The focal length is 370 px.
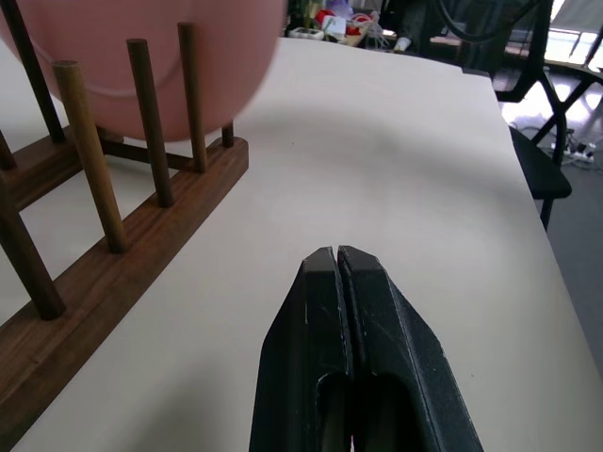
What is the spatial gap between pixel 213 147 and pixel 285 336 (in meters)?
0.20

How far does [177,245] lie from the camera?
0.638 ft

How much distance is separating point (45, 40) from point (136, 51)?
0.428ft

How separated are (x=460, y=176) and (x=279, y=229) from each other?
15.6 cm

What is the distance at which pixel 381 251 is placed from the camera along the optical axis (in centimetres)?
20.7

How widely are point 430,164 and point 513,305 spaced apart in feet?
0.46

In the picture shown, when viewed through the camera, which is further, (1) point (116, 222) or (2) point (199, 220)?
(2) point (199, 220)

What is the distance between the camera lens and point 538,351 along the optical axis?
0.541 ft

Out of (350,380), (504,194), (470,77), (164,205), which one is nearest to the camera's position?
(350,380)

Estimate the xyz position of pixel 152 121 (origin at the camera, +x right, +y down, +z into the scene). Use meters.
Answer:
(-0.068, -0.049, 0.170)

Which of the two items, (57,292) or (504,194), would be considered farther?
(504,194)

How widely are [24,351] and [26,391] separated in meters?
0.01

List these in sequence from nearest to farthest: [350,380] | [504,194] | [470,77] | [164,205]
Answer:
1. [350,380]
2. [164,205]
3. [504,194]
4. [470,77]

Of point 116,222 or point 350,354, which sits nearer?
point 350,354

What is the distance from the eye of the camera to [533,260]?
0.703 ft

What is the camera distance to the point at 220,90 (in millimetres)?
213

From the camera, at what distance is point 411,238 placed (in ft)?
0.72

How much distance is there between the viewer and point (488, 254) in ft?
0.70

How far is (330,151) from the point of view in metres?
0.30

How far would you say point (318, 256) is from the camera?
0.09 meters

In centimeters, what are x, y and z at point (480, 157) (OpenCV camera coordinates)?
(15.2, -5.9, 31.2)

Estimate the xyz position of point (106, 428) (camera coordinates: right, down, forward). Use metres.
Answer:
(-0.065, 0.068, 0.124)

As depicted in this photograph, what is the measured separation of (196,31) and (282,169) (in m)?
0.11
